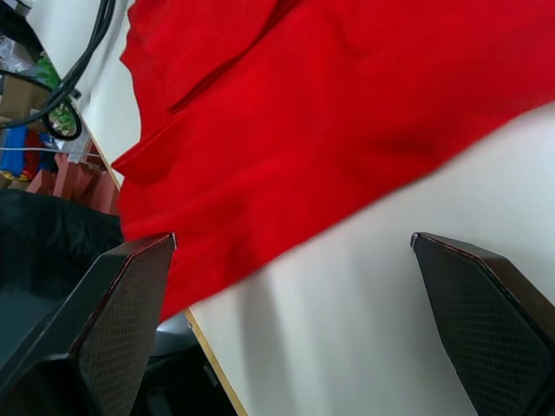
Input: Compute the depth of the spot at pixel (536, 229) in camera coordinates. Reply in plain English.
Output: In this image, the depth of the spot at pixel (536, 229) is roughly 0.086 m.
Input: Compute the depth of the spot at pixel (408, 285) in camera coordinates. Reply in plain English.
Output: In this image, the depth of the spot at pixel (408, 285) is roughly 0.104 m.
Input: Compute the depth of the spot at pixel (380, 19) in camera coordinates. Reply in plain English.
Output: In this image, the depth of the spot at pixel (380, 19) is roughly 0.117 m.
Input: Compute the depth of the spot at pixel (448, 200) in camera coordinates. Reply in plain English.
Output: In this image, the depth of the spot at pixel (448, 200) is roughly 0.100 m.
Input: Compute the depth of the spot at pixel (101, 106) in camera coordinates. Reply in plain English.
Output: In this image, the depth of the spot at pixel (101, 106) is roughly 0.276 m.
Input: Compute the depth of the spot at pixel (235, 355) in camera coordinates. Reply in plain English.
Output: In this image, the depth of the spot at pixel (235, 355) is roughly 0.144 m.
